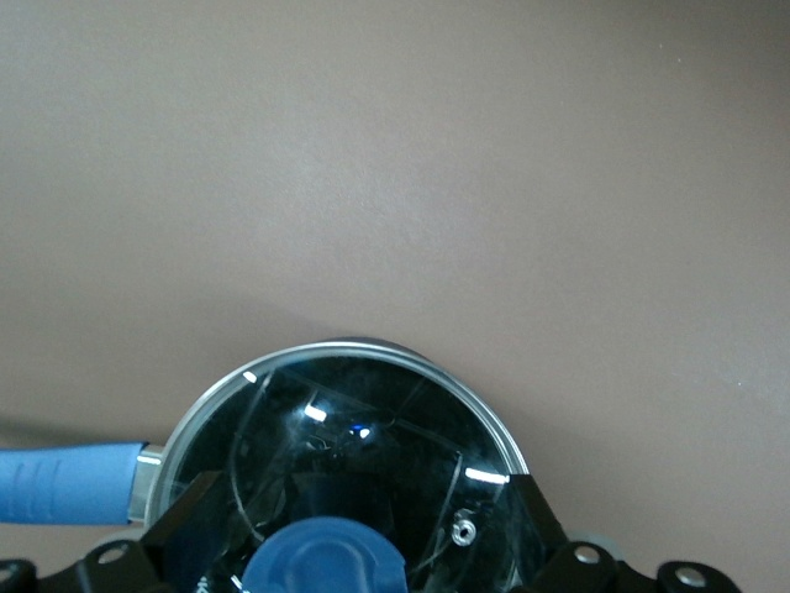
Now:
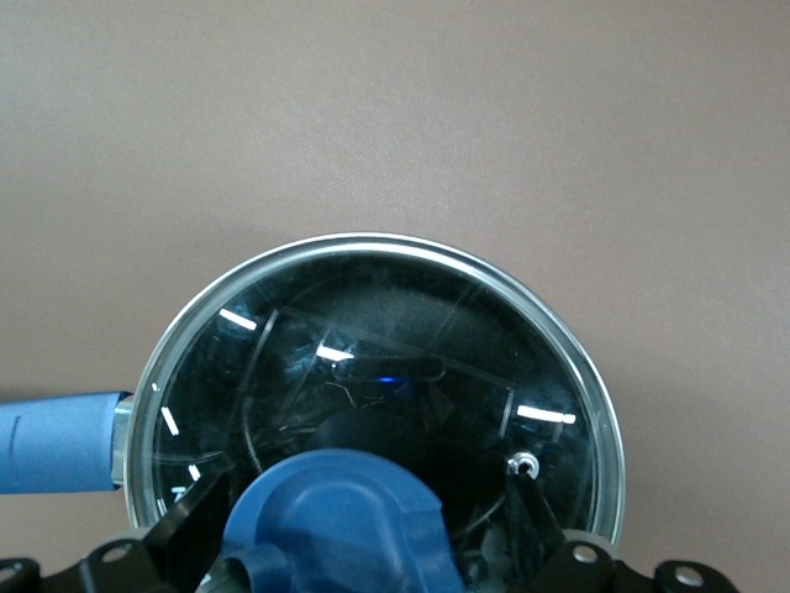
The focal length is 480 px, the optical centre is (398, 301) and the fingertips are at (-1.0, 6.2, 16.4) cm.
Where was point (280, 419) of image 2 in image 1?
[274, 465]
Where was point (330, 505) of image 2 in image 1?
[323, 556]
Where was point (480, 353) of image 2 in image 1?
[434, 421]
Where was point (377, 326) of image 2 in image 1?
[354, 392]
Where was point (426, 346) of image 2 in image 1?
[393, 409]
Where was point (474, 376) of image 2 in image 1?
[429, 438]
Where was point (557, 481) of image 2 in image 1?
[491, 537]
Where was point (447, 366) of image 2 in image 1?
[407, 429]
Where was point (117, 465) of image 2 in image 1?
[136, 503]
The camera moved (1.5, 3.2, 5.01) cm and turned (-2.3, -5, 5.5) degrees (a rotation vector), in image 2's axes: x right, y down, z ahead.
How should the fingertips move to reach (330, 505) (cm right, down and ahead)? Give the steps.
In image 1: (323, 556)
Lens distortion: small
Without the rotation = (323, 556) rotated by (2.3, 5, -5.5) degrees = (390, 534)
Disparity in x = 390 - 330 = 60 px
Pixels from centre = 390 - 398 = -8 px
Depth = (focal length × move right - pixels from centre × move ahead) / disparity = (480 × 1.5 - (-8) × 5.01) / 60 = (720 - (-40.08)) / 60 = 760.08 / 60 = 12.7 cm
Right of the camera = (x - centre x) × depth / focal length = (330 - 398) × 12.7 / 480 = -1.8 cm
Down from the camera = (y - centre y) × depth / focal length = (505 - 301) × 12.7 / 480 = 5.4 cm
From the fingertips = (right, down, depth) - fingertips = (-1.8, 5.4, 12.7) - (-1.0, 6.2, 16.4) = (-0.8, -0.8, -3.7) cm
Between the fingers? maybe
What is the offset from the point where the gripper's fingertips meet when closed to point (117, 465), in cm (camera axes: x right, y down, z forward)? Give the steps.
In image 1: (136, 503)
Lens distortion: small
Without the rotation = (136, 503) rotated by (2.3, 5, -5.5) degrees = (210, 494)
Disparity in x = 210 - 117 = 93 px
Pixels from centre = 210 - 398 = -188 px
Depth = (focal length × move right - pixels from centre × move ahead) / disparity = (480 × 1.5 - (-188) × 5.01) / 93 = (720 - (-941.88)) / 93 = 1661.88 / 93 = 17.9 cm
Right of the camera = (x - centre x) × depth / focal length = (117 - 398) × 17.9 / 480 = -10.5 cm
Down from the camera = (y - centre y) × depth / focal length = (465 - 301) × 17.9 / 480 = 6.1 cm
From the fingertips = (right, down, depth) - fingertips = (-10.5, 6.1, 17.9) - (-1.0, 6.2, 16.4) = (-9.5, -0.1, 1.5) cm
Between the fingers? no
